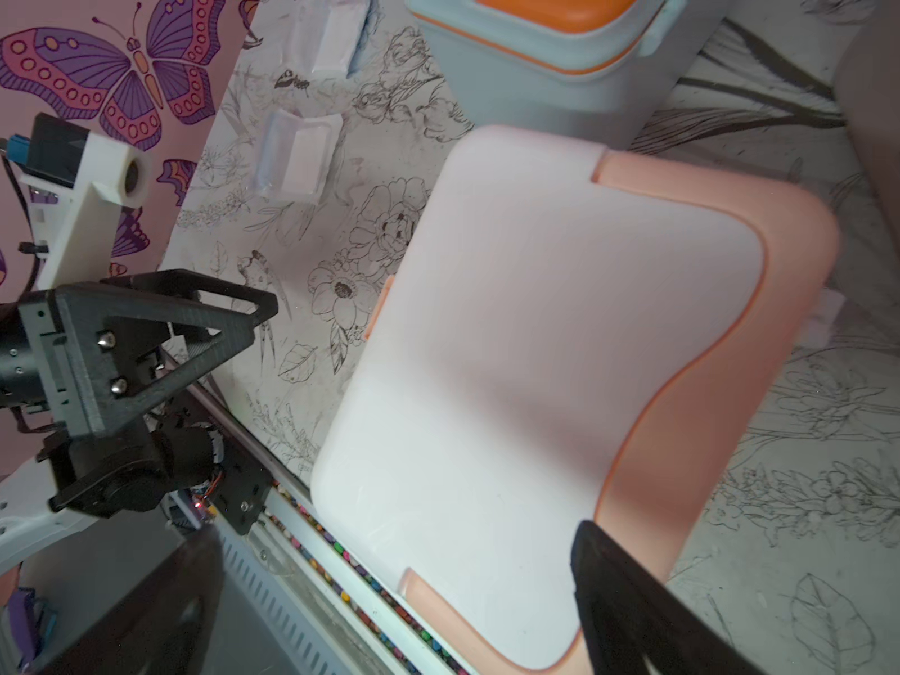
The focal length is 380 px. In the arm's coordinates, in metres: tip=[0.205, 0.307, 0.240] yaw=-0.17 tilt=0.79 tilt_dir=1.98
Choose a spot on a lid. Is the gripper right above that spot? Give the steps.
Lid: pixel (567, 287)
Where the gripper would land: (484, 489)
Offset right in the picture ~ 0.037 m
Offset up in the picture ~ 0.078 m
Picture right, in the arm's axes = (cos(yaw), sin(yaw)) = (cos(-0.17), sin(-0.17)) = (0.986, -0.169)
Picture up, in the arm's axes = (-sin(yaw), cos(yaw)) = (0.169, 0.986)
Move = offset right * picture right + offset up * picture up = 0.037 * (0.986, -0.169) + 0.078 * (0.169, 0.986) = (0.050, 0.071) m
Target = tip + move = (0.205, 0.307) + (0.050, 0.071) = (0.255, 0.378) m
Distance to move = sqrt(0.050**2 + 0.071**2) = 0.087 m
Lined up (within 0.02 m)? 0.087 >= 0.02, so no
